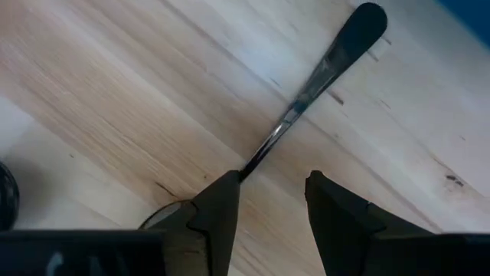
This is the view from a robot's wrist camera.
The black spoon at (x=311, y=80): still ahead of the fingertips after they advance 60 millimetres in the direction they face?
Answer:
nope
Is the robot's tool lined up with the black spoon at (x=311, y=80), allowing 20 millimetres of error?
Answer:
nope
